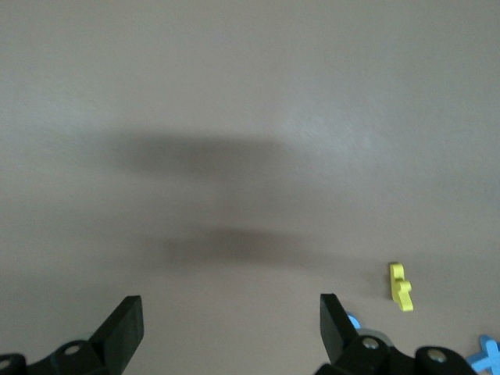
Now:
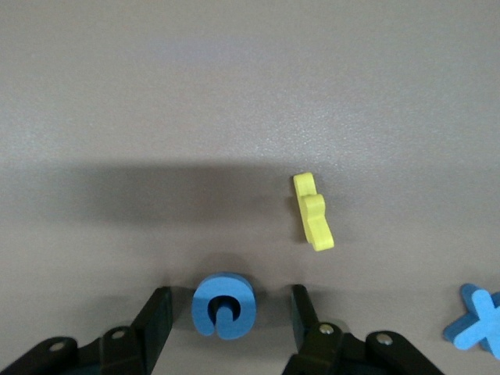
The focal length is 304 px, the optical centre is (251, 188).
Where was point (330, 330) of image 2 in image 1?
on the gripper
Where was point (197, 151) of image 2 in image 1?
[338, 244]
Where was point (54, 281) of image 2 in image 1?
[247, 304]
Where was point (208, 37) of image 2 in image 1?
[354, 184]
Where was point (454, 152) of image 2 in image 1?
[486, 261]
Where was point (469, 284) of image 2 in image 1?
[485, 335]
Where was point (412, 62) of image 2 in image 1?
[469, 209]
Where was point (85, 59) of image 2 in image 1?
[283, 189]
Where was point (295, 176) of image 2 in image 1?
[391, 265]
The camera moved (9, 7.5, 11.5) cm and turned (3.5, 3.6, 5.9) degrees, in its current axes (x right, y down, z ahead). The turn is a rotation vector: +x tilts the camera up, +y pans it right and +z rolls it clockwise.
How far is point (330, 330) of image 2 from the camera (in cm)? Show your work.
Same point in image 1: it moves with the camera, so can't triangulate
Depth by eye ≈ 11.0 cm
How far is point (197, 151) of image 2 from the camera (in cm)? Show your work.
Same point in image 1: (338, 244)
Lens distortion: small
Without the rotation = (338, 244) rotated by (-3.5, -3.6, -5.9) degrees = (325, 254)
Shift in x = 325 - 197 = 128 px
Pixels from centre = 325 - 251 = 74 px
Depth = (focal length × move right - pixels from centre × move ahead) / shift = (304 × 9 - 74 × 11.5) / 128 = (2736 - 851) / 128 = 1885 / 128 = 14.7 cm
